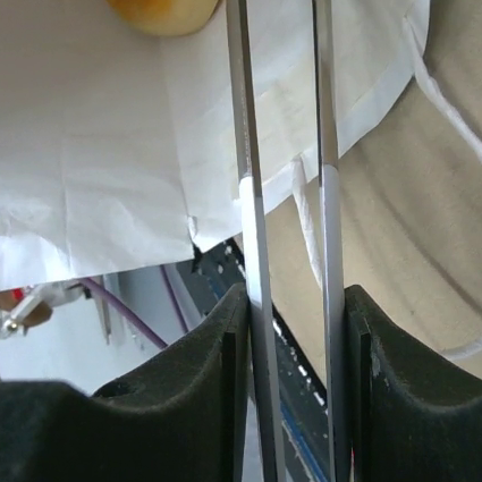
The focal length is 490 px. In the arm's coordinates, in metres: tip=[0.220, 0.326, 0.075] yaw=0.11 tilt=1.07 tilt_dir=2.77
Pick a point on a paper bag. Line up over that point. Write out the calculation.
Paper bag: at (67, 126)
Spot straight below the gripper: (448, 241)
Error right in the picture ≈ -0.170 m
Error up in the picture ≈ 0.020 m
Picture right, in the arm's axes = (cos(yaw), sin(yaw)) = (cos(0.11), sin(0.11)) = (0.994, 0.110)
Picture up, in the arm's axes = (-sin(yaw), cos(yaw)) = (-0.110, 0.994)
Move = error right × picture right + error up × picture up = -0.170 × (0.994, 0.110) + 0.020 × (-0.110, 0.994) = (-0.171, 0.001) m
New position = tip + move = (0.220, 0.326) + (-0.171, 0.001) = (0.049, 0.327) m
Length of the move = √((-0.171)² + 0.001²) = 0.171 m
Lined up before the move (within 0.02 m)? 0.171 ≥ 0.02, so no
